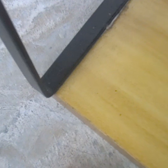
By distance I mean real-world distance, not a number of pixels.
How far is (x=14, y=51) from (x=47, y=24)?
0.082 meters

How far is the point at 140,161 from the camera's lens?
4.25 inches

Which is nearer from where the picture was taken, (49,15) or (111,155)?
(111,155)

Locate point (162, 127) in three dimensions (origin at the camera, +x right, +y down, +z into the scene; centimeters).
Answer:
(4.1, 2.2, 11.5)

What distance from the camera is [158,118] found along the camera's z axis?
4.61 inches

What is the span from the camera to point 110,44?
0.452 ft

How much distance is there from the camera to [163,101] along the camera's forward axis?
121 mm

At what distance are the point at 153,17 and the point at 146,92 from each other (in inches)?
1.88

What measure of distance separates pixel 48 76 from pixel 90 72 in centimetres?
2.5

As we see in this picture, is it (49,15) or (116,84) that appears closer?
(116,84)

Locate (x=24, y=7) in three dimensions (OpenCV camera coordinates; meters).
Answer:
(-0.045, -0.052, 0.169)

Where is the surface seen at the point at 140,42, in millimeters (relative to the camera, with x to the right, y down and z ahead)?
(33, -22, 137)

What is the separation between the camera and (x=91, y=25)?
14.1 centimetres

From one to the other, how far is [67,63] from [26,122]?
0.043m

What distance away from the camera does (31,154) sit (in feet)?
0.402

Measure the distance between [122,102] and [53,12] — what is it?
85mm

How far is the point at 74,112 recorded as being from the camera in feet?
0.419

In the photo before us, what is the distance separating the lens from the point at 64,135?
0.127 meters

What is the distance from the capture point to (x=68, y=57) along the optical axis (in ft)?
0.437
